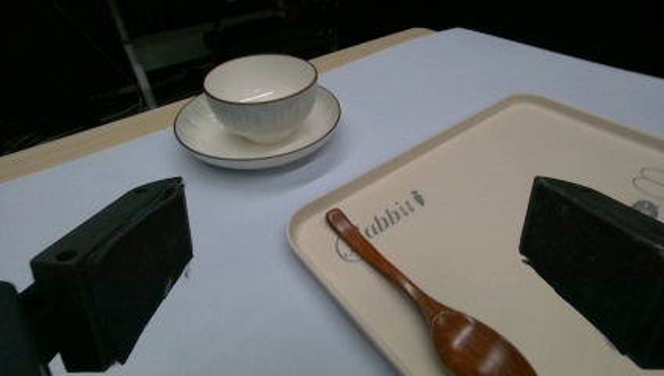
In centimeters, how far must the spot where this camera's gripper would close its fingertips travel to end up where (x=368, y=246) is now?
15.2

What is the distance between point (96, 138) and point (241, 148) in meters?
0.225

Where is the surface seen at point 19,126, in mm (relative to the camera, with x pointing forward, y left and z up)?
(1570, 1454, 289)

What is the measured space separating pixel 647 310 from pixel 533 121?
0.401m

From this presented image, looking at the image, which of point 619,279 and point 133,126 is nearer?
point 619,279

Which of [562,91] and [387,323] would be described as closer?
[387,323]

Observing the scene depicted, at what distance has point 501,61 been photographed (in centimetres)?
54.5

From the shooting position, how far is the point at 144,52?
1486mm

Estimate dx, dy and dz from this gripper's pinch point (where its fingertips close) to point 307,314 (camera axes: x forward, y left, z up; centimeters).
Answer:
(11.3, 2.6, -7.7)

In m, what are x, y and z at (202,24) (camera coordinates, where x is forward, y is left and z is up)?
(1.563, 0.598, 0.758)

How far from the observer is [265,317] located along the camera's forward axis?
0.224 m

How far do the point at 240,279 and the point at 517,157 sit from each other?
0.295 m

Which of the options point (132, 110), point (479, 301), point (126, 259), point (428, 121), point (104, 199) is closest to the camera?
point (126, 259)

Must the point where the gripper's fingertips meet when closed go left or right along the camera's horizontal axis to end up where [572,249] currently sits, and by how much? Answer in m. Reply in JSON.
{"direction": "right", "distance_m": 0.045}

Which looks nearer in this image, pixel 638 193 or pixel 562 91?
pixel 638 193

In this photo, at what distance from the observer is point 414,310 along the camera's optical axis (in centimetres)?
22.4

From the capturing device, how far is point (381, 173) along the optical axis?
0.325 metres

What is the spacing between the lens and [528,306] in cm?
22.7

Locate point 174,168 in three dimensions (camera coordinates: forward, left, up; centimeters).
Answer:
(34.6, 16.1, 2.0)

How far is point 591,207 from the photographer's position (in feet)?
0.241

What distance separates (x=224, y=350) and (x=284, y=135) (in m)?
0.207

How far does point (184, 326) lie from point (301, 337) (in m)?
0.077

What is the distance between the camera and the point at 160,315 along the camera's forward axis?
22.4 centimetres

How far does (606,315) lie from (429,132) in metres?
0.337

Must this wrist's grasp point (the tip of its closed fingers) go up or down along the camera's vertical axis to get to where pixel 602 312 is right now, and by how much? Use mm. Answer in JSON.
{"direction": "down", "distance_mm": 19}

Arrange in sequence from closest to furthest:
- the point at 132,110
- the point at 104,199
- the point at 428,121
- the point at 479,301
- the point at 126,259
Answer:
the point at 126,259
the point at 479,301
the point at 104,199
the point at 428,121
the point at 132,110

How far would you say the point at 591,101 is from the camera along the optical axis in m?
0.446
